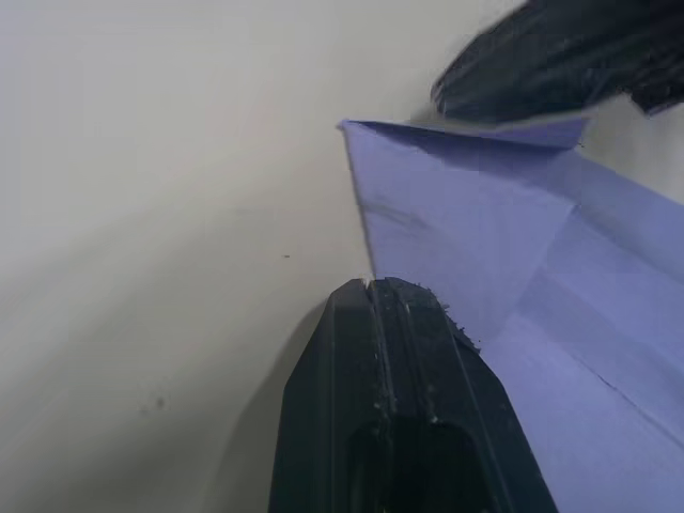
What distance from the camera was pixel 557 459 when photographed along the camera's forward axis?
9.1cm

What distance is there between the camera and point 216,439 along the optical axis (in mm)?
78

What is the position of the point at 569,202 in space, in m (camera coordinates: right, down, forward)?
(0.070, -0.017, 0.130)

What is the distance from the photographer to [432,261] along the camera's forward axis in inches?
4.14

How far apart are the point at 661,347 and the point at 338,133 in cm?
10.7

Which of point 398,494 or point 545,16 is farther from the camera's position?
point 545,16

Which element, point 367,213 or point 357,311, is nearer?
point 357,311

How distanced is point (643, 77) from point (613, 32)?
0.048ft

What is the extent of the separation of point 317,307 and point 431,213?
0.040 m

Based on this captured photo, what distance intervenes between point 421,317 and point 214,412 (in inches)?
1.72

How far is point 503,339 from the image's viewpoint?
0.102 meters

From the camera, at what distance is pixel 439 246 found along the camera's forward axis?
0.108 meters

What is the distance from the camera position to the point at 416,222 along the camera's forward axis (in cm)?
11.0

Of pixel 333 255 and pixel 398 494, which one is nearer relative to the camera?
pixel 398 494

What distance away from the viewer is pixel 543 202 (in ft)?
0.411

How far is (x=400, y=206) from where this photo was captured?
0.111 metres

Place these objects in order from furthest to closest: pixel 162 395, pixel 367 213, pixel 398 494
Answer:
pixel 367 213 → pixel 162 395 → pixel 398 494

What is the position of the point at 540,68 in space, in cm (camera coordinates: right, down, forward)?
(4.9, -4.6, 10.3)

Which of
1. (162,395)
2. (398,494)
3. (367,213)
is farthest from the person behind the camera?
(367,213)

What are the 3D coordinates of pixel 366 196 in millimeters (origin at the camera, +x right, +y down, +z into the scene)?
(6, -16, 112)

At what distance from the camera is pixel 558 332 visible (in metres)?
0.106

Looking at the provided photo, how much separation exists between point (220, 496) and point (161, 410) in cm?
1.9
